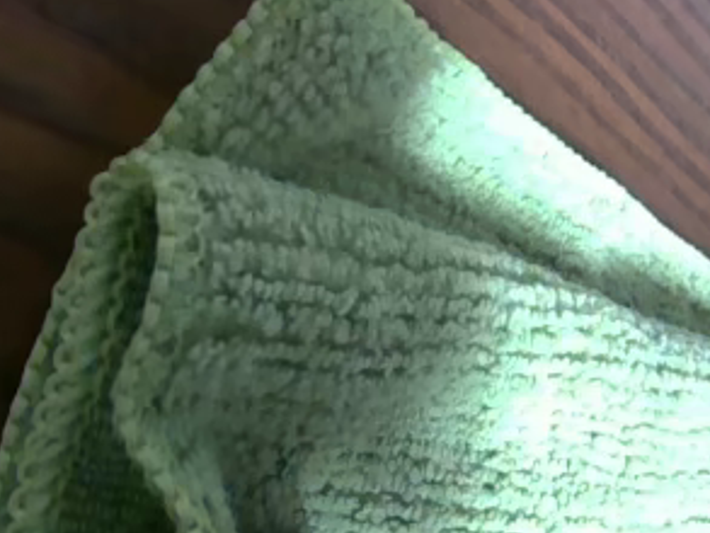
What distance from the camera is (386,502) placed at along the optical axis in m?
0.103

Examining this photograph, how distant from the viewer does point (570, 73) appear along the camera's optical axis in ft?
0.451

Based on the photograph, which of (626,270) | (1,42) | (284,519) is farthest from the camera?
(626,270)

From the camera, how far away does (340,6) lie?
90 millimetres

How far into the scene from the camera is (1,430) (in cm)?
7.3

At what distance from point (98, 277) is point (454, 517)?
0.213 feet

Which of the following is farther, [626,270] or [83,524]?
[626,270]

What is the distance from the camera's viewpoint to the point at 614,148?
0.498ft

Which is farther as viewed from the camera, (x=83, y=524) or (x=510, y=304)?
(x=510, y=304)

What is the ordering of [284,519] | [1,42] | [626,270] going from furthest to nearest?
[626,270] > [284,519] > [1,42]

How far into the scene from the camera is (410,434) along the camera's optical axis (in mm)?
103

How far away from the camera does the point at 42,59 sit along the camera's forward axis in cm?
7.2

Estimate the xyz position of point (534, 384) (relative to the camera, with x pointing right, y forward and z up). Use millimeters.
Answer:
(26, 119, -17)

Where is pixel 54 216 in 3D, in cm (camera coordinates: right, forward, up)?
(-2.9, 7.4, 0.5)

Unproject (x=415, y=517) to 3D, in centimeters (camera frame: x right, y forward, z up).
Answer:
(0.8, 10.7, -3.4)

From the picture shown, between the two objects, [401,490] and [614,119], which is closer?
[401,490]

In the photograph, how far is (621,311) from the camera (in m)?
0.133

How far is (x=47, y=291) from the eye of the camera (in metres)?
0.074

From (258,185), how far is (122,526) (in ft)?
0.125

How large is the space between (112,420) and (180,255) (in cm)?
1.8

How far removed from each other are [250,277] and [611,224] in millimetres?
83

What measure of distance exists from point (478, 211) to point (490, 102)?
0.053 feet
